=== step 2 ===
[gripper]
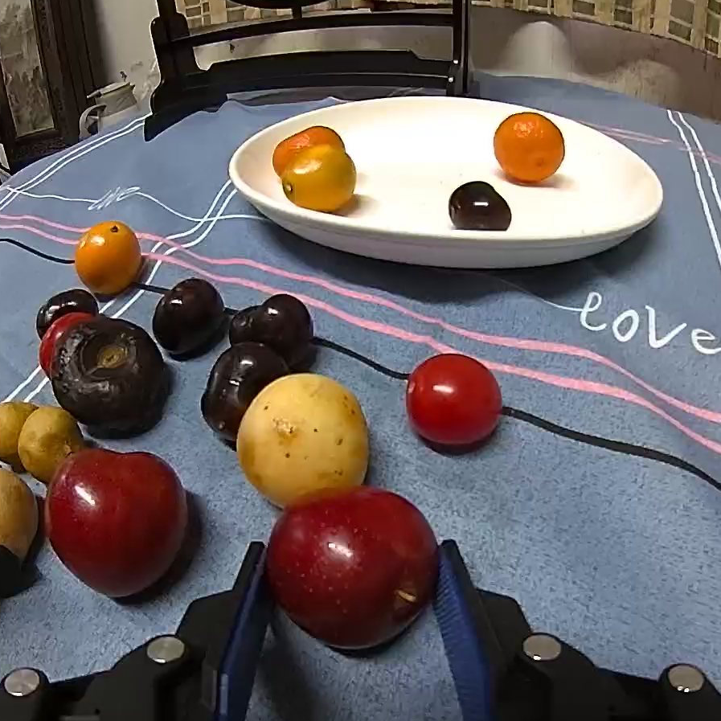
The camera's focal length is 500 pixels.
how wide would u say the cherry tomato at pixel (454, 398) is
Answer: Around 0.029 metres across.
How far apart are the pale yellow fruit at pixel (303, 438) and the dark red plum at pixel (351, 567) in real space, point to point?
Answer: They're about 0.037 metres apart.
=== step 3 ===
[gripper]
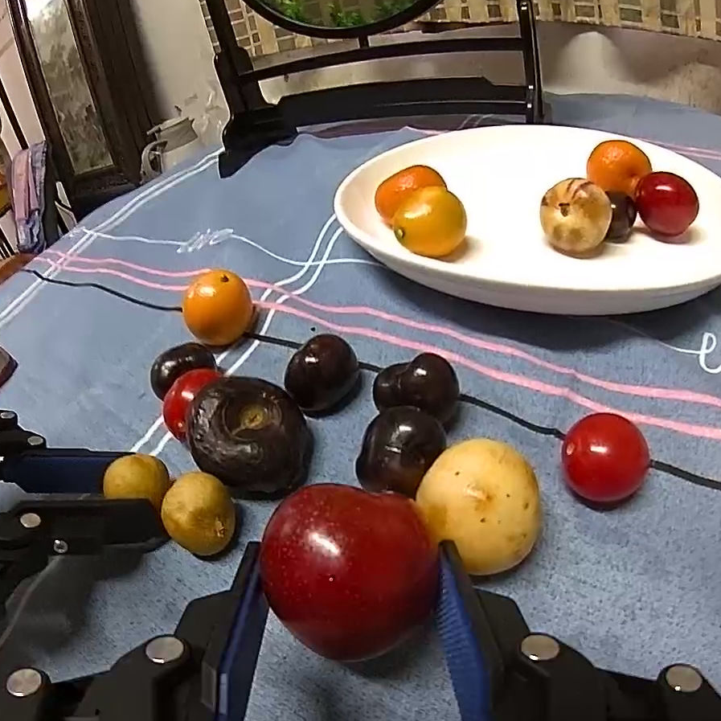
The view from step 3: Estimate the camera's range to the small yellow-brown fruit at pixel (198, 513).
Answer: 0.157 metres.
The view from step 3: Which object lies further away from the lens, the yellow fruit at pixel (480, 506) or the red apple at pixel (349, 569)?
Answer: The farther one is the yellow fruit.
